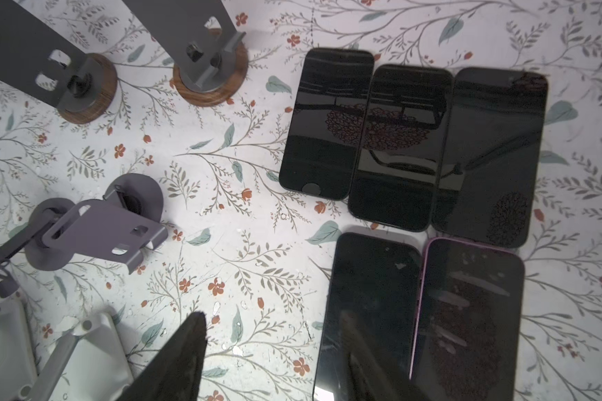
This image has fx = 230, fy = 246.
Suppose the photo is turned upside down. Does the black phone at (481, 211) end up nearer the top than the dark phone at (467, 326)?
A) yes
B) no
B) no
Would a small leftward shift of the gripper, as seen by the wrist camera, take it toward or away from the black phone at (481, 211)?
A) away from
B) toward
A) away from
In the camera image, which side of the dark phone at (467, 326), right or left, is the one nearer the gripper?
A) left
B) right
A) left
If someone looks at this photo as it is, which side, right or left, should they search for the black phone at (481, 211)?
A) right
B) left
A) right
